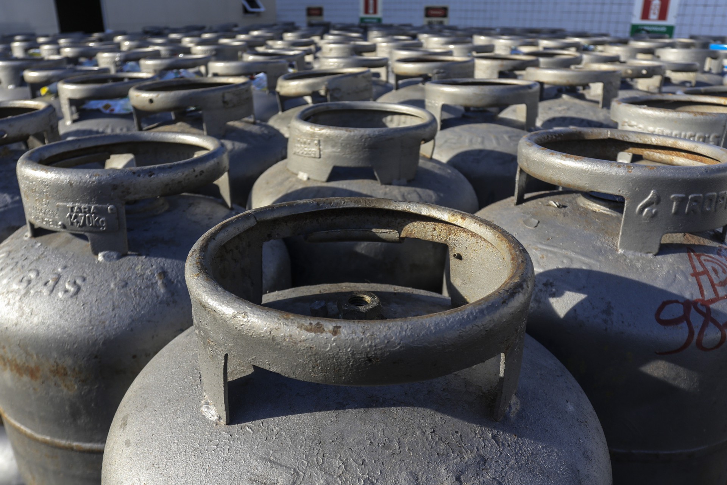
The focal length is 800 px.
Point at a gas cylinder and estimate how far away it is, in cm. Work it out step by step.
Location: (364, 171)
Endpoints: (312, 107), (429, 288)
Apparent span = √((429 - 312)² + (288 - 107)²) = 216 px
Actual span ≈ 29.0 cm
Depth = focal length × actual span / apparent span = 800 × 29.0 / 216 = 107.4 cm
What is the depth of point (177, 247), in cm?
89.9
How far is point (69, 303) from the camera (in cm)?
82.9
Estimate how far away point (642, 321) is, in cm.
79.8
